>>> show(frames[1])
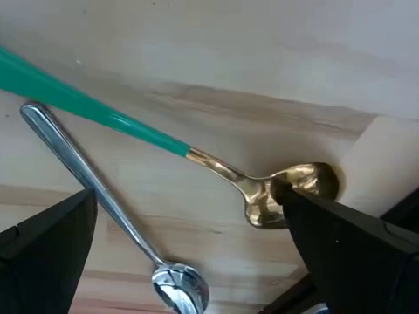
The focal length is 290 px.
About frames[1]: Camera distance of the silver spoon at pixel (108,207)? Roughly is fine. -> 0.16 m
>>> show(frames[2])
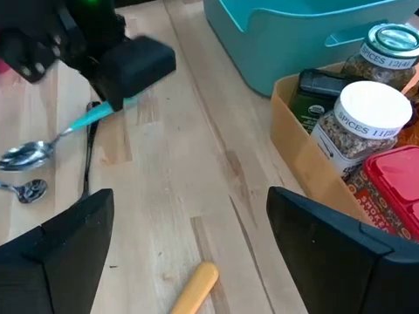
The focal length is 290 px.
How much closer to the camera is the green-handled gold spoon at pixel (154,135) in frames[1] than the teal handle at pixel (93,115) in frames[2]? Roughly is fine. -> 0.21 m
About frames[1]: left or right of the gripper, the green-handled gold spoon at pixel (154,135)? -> left
